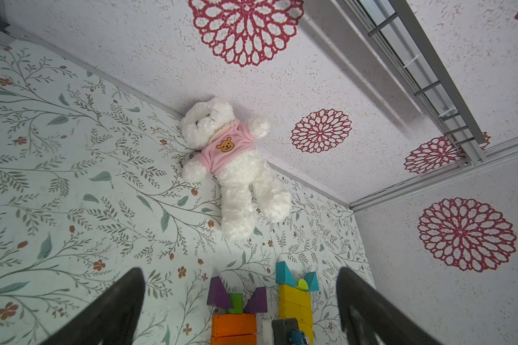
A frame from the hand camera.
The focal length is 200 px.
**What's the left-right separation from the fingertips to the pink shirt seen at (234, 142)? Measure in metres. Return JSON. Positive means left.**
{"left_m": 0.021}

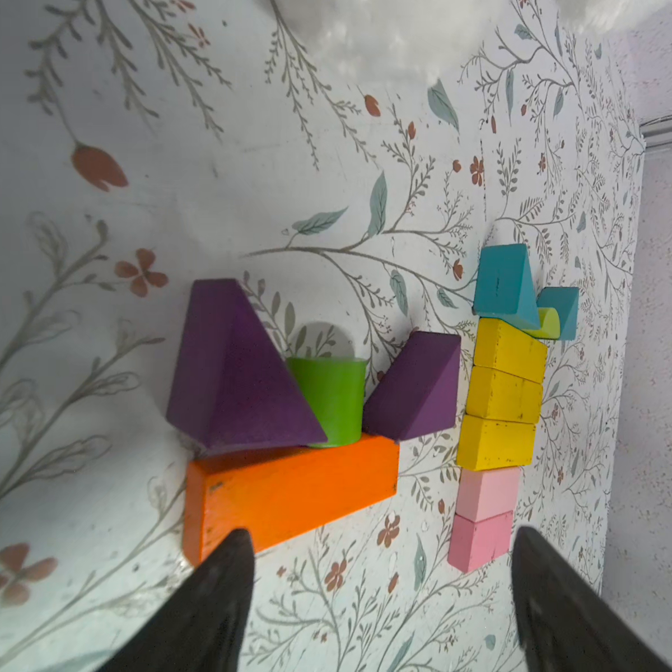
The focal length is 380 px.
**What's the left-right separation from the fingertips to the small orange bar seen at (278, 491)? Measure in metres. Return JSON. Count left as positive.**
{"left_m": 0.035}

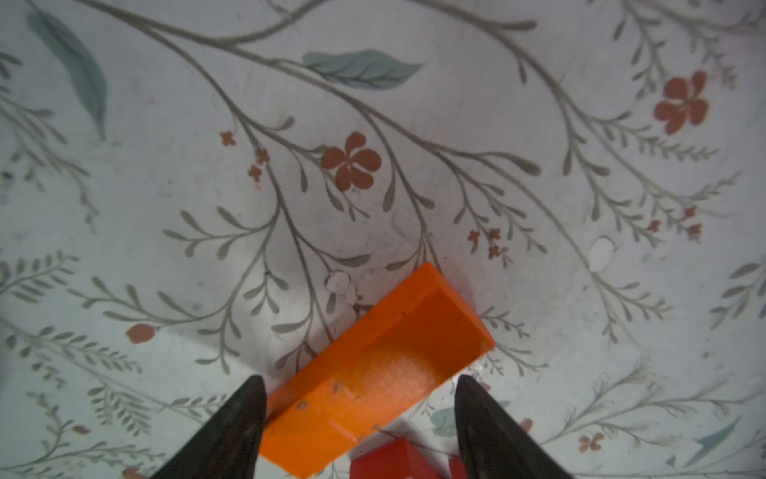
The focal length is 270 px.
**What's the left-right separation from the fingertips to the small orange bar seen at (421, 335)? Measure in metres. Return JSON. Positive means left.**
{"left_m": -0.016}

